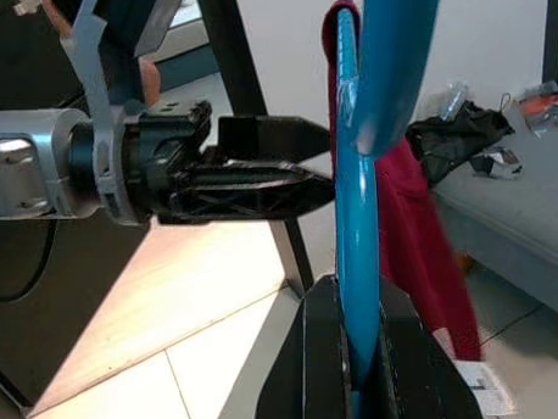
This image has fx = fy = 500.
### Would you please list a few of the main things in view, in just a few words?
Hanger, cloth, robot grippers, tiled floor

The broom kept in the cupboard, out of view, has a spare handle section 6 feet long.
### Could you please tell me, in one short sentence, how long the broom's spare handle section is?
The spare handle section is 6 feet long.

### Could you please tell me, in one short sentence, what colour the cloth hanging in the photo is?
The cloth is dark red.

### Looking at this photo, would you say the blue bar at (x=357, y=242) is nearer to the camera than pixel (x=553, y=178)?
Yes.

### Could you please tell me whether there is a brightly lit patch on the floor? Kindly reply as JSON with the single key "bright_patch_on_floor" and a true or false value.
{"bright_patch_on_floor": true}

